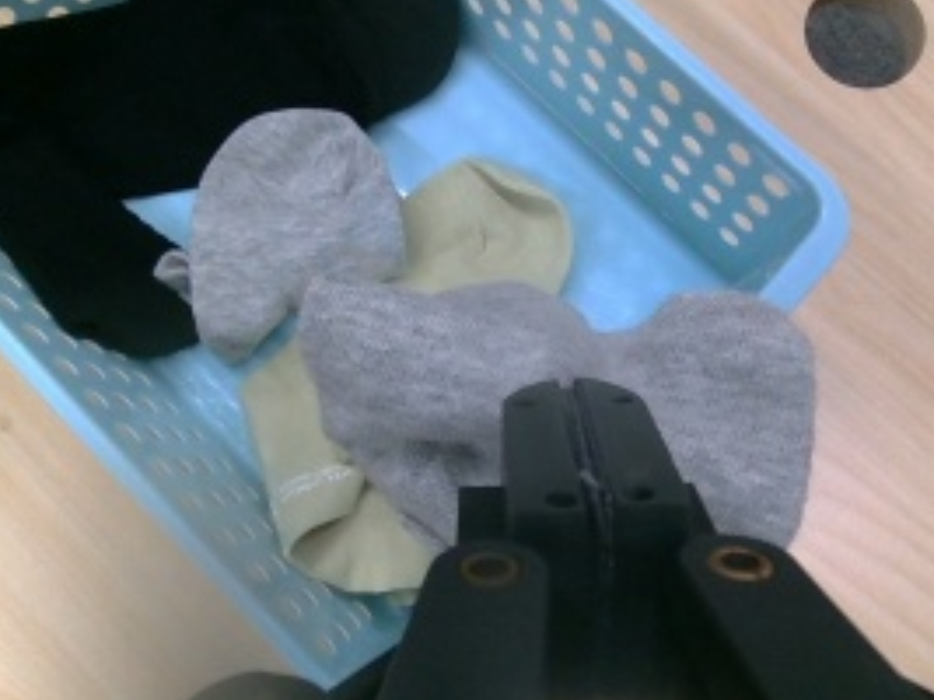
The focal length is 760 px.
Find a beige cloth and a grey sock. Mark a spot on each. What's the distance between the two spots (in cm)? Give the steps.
Beige cloth: at (487, 229), depth ~ 30.2 cm
Grey sock: at (295, 215), depth ~ 28.4 cm
Gap across the image ~ 7.2 cm
Depth gap = 30.2 - 28.4 = 1.8 cm
Distance = sqrt(gap across the image**2 + depth gap**2) = sqrt(7.2**2 + 1.8**2) = 7.4 cm
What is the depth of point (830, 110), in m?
0.31
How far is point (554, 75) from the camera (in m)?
0.29
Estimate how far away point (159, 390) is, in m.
0.29
